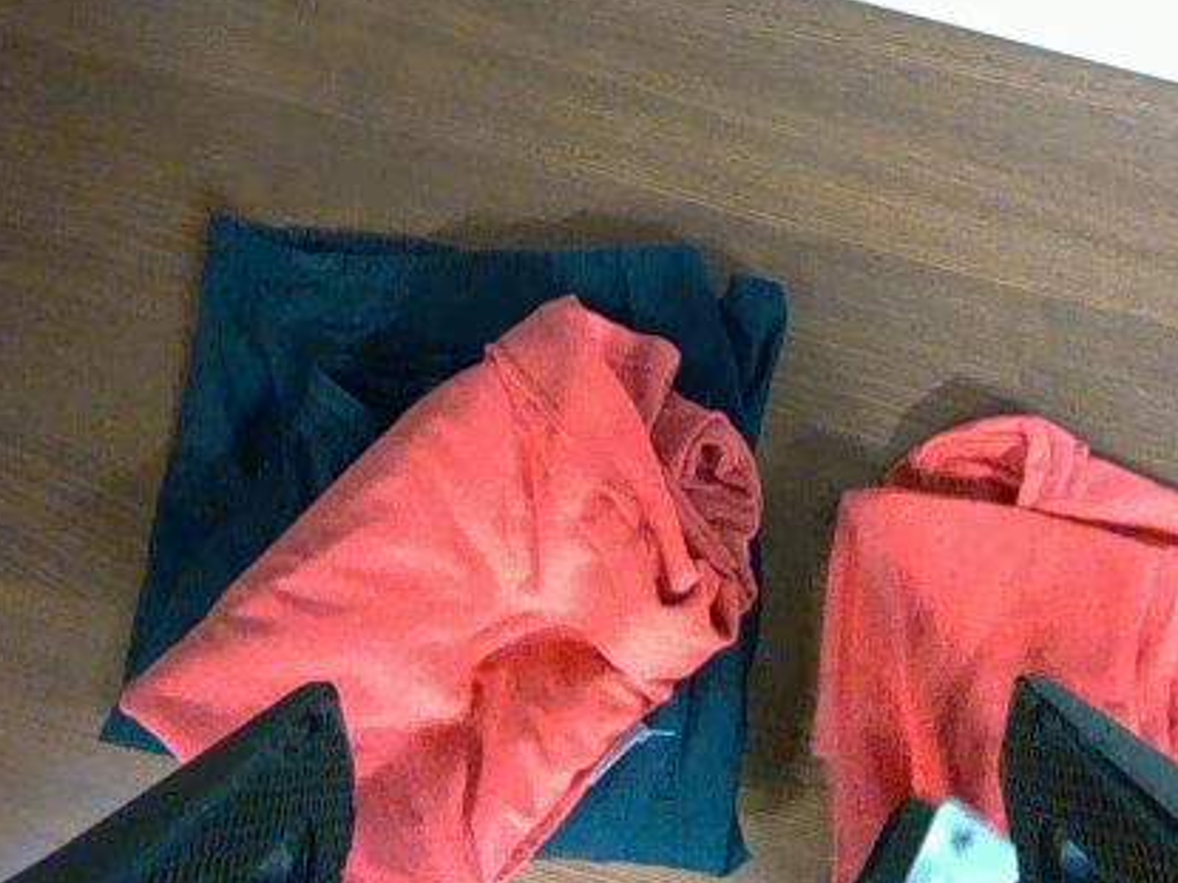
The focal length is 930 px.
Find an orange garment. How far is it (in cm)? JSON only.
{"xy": [506, 583], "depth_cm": 39.0}
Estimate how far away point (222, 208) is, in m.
0.488
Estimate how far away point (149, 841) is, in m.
0.063
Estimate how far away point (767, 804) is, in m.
0.437
